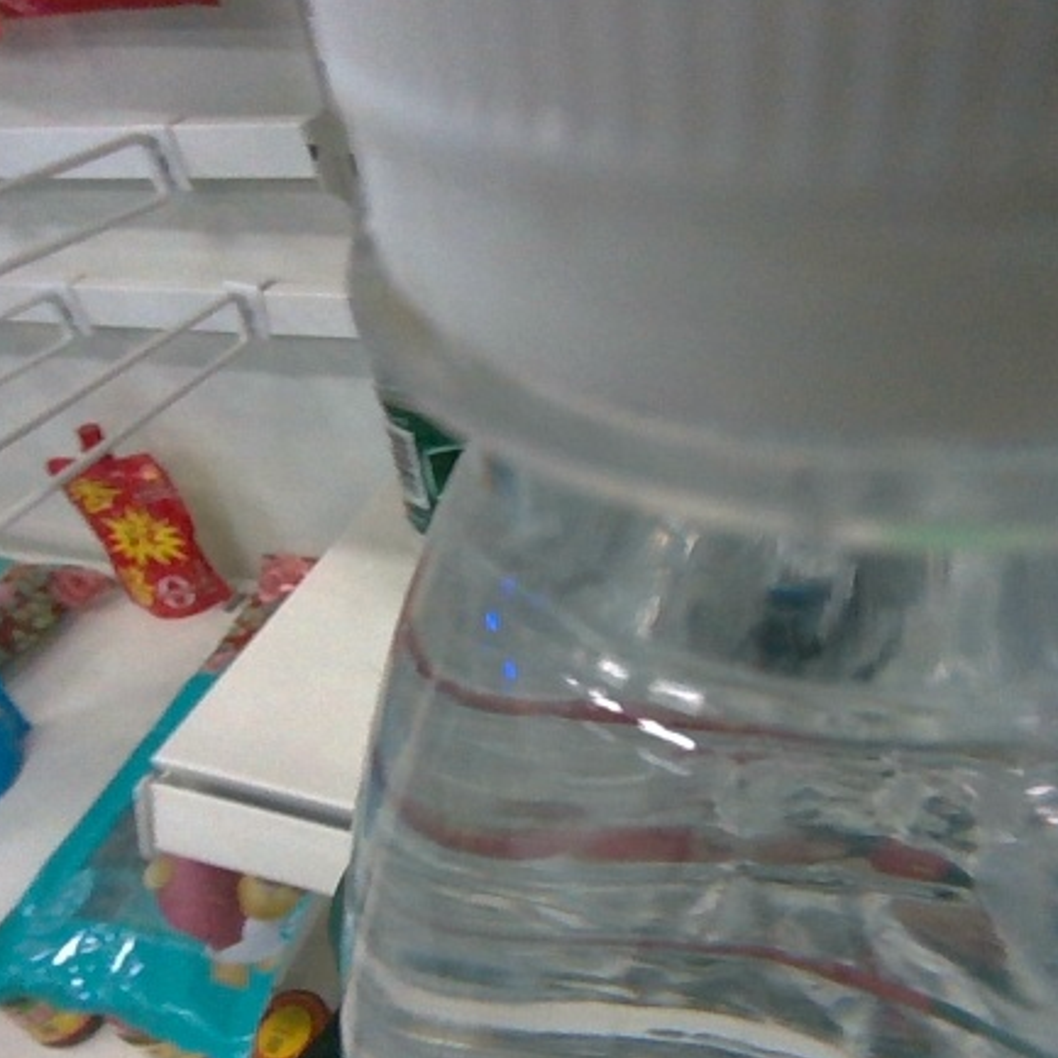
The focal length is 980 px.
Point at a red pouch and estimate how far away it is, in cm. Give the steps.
Pixel: (128, 499)
Edge pixels: (101, 457), (195, 612)
Span in the image = √((195 − 101)² + (612 − 457)²) = 181 px
Real span ≈ 14.6 cm
Depth = focal length × real span ÷ span in the image = 980 × 14.6 ÷ 181 = 79.0 cm
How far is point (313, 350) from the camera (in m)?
0.651
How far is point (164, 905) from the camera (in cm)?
55.1
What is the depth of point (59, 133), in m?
0.568
